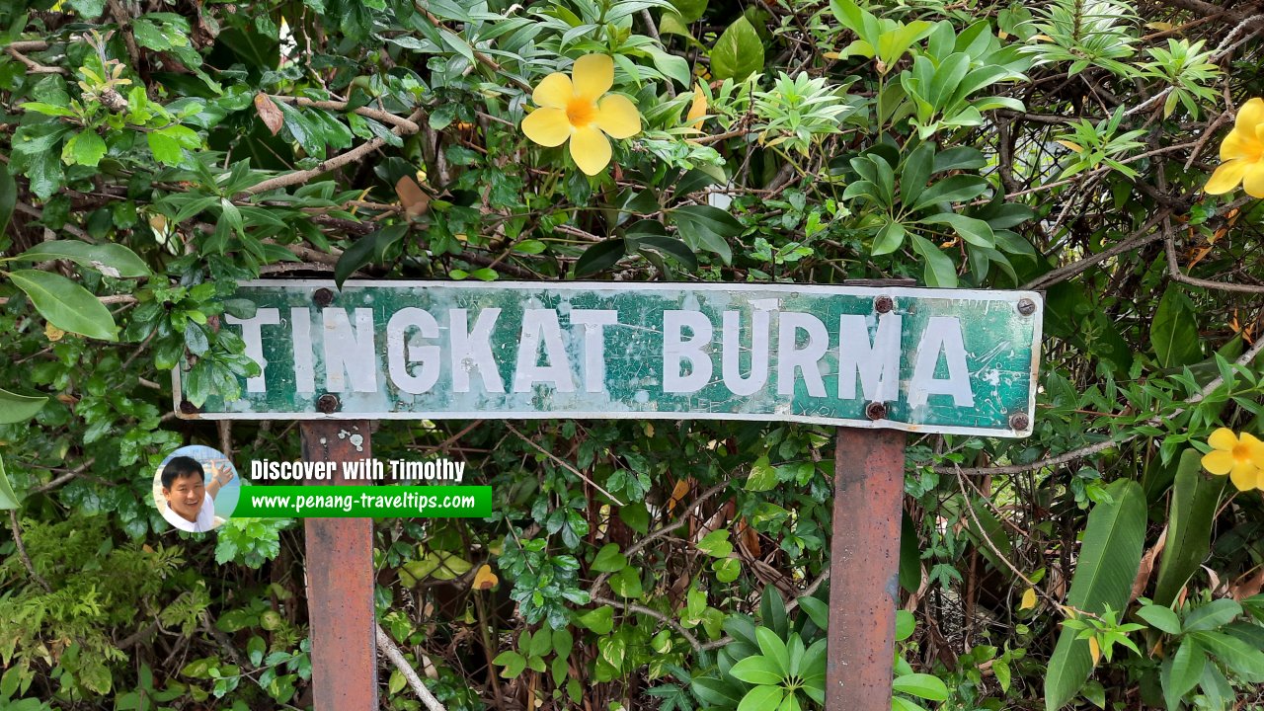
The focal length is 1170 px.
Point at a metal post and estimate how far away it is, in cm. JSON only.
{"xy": [342, 580], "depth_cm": 104.2}
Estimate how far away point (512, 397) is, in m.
1.005
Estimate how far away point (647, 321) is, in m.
1.002
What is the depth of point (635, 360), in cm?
100.6
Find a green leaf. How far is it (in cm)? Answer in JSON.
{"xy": [1097, 584], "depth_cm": 119.7}
